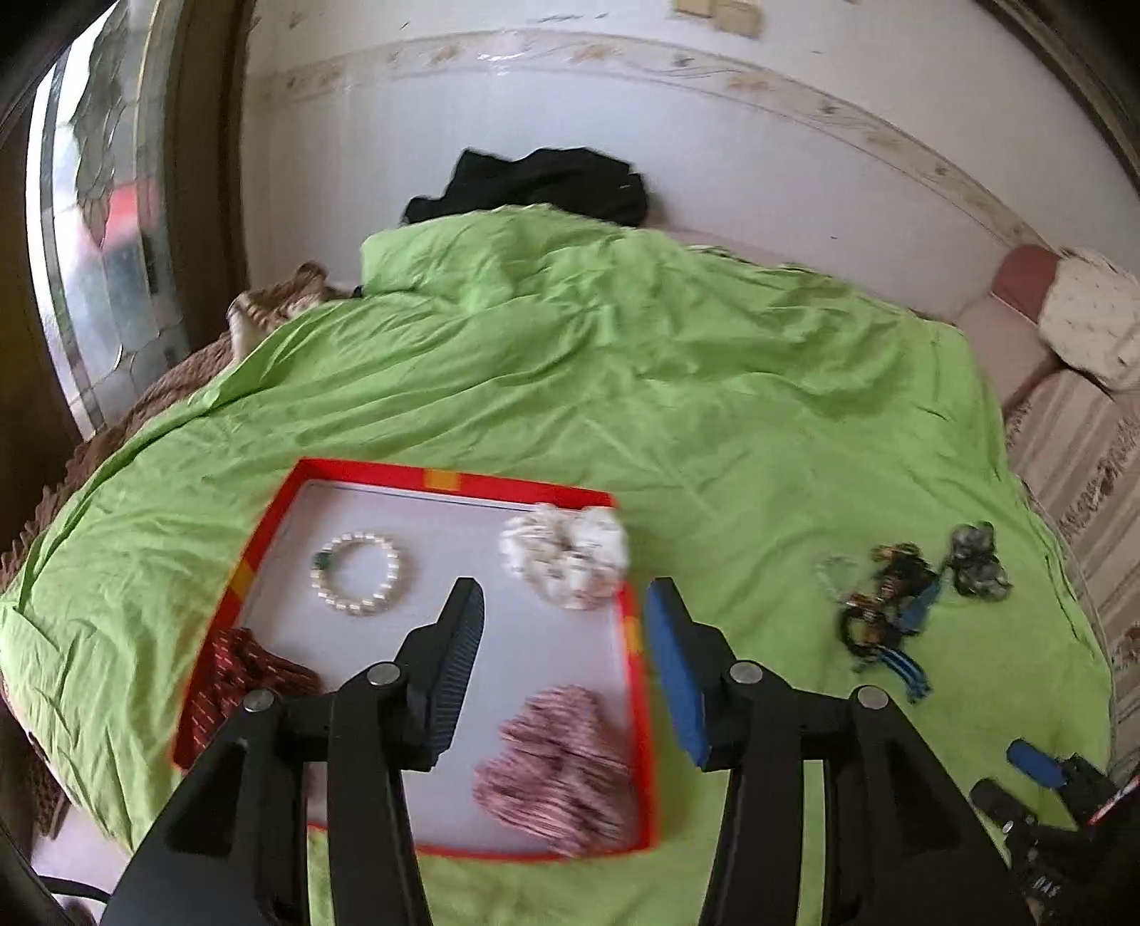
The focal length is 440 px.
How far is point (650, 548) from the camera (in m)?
0.353
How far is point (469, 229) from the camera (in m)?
0.546
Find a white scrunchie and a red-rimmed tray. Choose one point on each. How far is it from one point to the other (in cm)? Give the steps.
White scrunchie: pixel (567, 553), depth ≈ 29.4 cm
Red-rimmed tray: pixel (457, 478), depth ≈ 34.1 cm
Offset across the image ≈ 10.1 cm
Depth offset = 34.1 - 29.4 = 4.7 cm
Straight-line distance = sqrt(offset across the image^2 + depth offset^2) = sqrt(10.1^2 + 4.7^2) = 11.1 cm
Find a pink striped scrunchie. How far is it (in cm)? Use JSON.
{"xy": [556, 770], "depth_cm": 18.4}
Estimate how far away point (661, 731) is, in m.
0.234
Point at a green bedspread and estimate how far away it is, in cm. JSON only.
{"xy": [642, 371], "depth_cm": 56.6}
